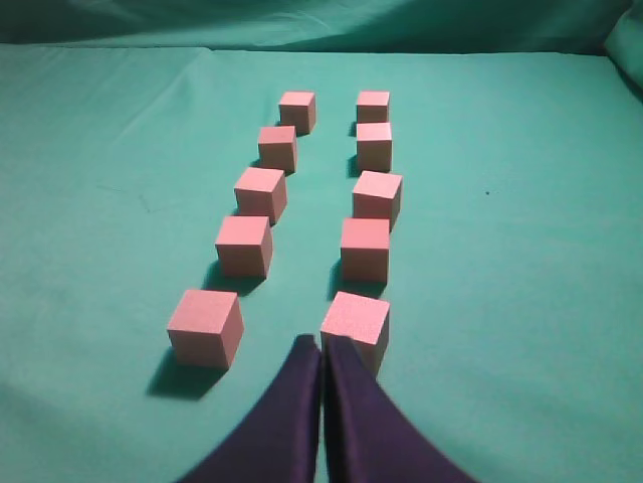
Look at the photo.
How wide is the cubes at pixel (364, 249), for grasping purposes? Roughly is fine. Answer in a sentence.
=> It measures about 28 mm.
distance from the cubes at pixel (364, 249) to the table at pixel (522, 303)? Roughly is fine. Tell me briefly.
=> Looks like 99 mm.
